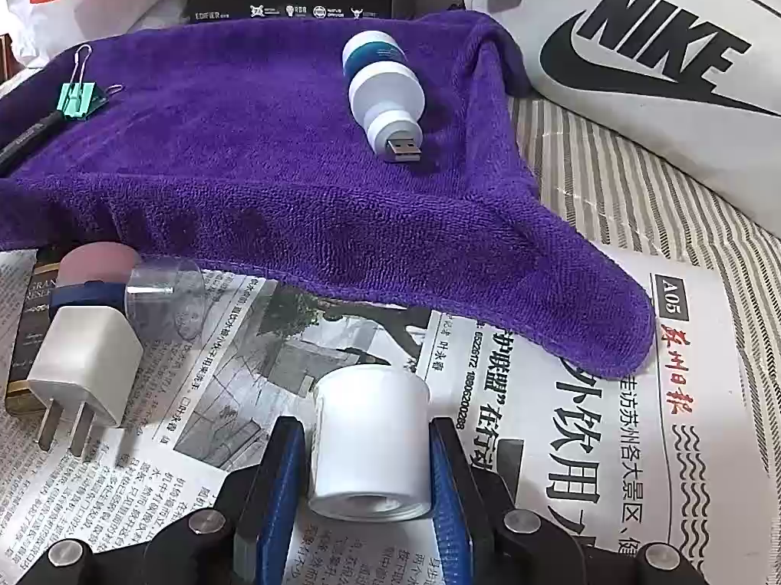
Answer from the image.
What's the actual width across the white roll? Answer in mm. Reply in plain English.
Somewhere near 27 mm.

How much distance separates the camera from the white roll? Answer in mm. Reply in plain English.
Approximately 101 mm.

